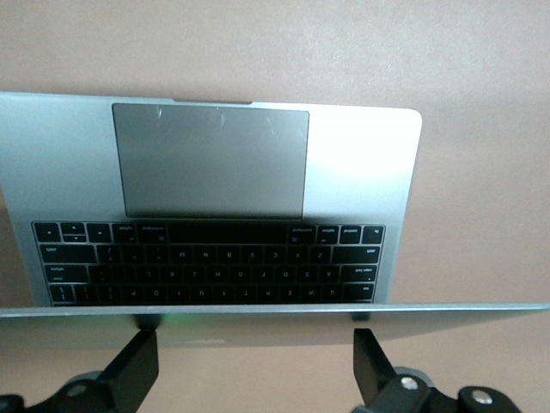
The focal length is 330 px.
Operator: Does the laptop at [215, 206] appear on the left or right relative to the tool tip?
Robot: left
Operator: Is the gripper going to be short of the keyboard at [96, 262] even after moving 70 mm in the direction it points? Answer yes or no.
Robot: yes
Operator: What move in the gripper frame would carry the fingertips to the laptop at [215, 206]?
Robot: left by 38 mm, up by 57 mm, forward by 96 mm
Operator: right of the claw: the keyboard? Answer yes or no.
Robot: no
